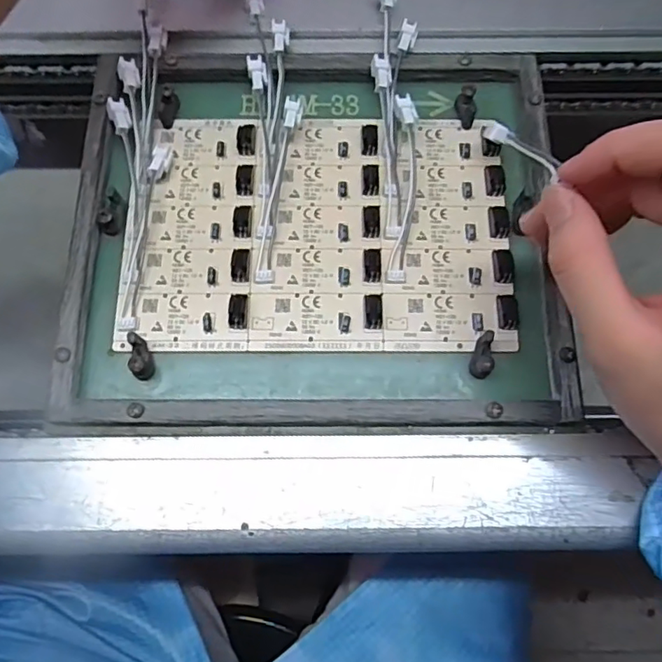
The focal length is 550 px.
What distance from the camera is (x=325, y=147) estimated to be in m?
0.298

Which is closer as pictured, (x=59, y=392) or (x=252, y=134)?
(x=59, y=392)

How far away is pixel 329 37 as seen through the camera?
12.20 inches

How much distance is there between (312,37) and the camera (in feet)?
1.016

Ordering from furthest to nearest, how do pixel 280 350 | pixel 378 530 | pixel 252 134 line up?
1. pixel 252 134
2. pixel 280 350
3. pixel 378 530

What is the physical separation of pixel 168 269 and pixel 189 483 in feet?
0.350

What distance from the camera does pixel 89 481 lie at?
238 millimetres

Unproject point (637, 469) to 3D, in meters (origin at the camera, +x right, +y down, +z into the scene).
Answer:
(0.133, 0.060, 0.240)

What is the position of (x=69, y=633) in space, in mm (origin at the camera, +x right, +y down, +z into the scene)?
(-186, 215, 394)

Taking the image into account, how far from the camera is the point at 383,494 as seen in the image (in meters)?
0.238

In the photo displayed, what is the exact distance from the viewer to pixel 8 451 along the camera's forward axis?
24.6cm

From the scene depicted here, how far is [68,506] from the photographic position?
23.6 centimetres

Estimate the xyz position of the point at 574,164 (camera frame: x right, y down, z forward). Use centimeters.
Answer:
(8.4, -5.7, 19.1)

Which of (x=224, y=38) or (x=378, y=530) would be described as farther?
(x=224, y=38)

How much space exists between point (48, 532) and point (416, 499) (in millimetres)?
157

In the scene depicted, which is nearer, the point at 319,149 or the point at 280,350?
the point at 280,350

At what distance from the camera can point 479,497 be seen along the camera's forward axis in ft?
0.781

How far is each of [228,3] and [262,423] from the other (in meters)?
0.237

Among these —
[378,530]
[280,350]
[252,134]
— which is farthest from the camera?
[252,134]

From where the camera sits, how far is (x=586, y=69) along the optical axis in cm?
31.6

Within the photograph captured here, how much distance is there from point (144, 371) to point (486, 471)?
0.161 m

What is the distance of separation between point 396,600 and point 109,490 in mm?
268

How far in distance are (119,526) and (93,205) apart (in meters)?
0.154
